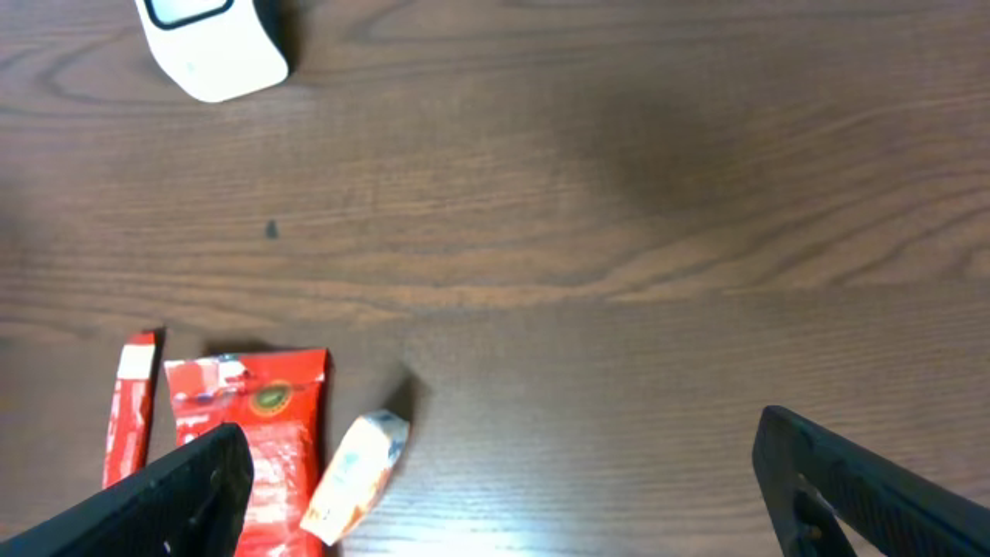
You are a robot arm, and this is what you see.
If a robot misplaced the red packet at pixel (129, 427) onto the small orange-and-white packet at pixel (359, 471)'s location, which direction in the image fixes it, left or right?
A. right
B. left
B
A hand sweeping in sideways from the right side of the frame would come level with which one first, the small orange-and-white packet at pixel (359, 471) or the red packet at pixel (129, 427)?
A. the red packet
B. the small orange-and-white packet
B
